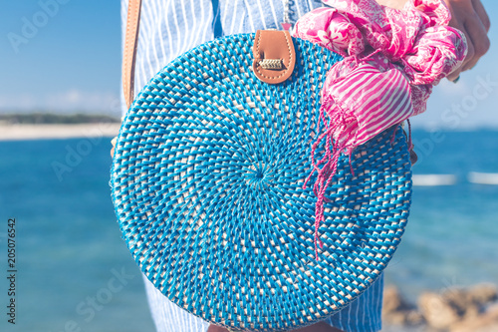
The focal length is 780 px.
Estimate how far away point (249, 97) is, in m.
0.530
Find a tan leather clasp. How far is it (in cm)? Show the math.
Location: (273, 56)
Endpoints: (272, 30), (274, 83)
Apparent span = sqrt((274 - 272)**2 + (83 - 30)**2) = 53 px
Real span ~ 3.6 cm
Depth = focal length * real span / apparent span = 780 * 3.6 / 53 = 53.0 cm
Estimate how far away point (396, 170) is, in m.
0.531
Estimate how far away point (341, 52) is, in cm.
53.7
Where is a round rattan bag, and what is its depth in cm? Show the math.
Location: (252, 192)
Endpoints: (138, 97), (366, 288)
Apparent span = sqrt((366 - 138)**2 + (288 - 97)**2) = 297 px
Real span ~ 20.0 cm
Depth = focal length * real span / apparent span = 780 * 20.0 / 297 = 52.5 cm
